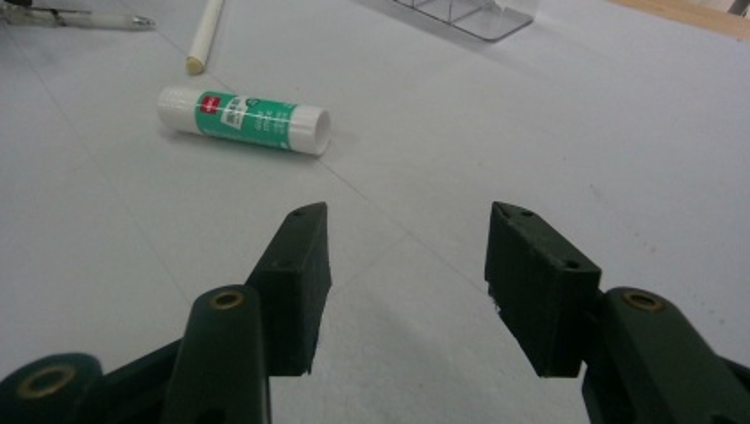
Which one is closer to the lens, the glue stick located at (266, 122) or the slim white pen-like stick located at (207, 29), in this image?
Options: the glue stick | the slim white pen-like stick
the glue stick
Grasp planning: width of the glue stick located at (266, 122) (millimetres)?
24 millimetres
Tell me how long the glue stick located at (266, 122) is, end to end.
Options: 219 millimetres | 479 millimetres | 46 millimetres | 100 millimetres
100 millimetres
